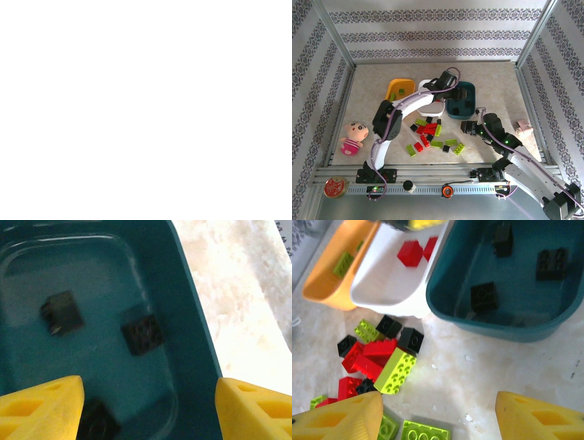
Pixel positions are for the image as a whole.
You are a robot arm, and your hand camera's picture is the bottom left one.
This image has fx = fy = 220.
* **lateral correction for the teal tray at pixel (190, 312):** Right
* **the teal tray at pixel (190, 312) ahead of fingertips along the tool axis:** 106 millimetres
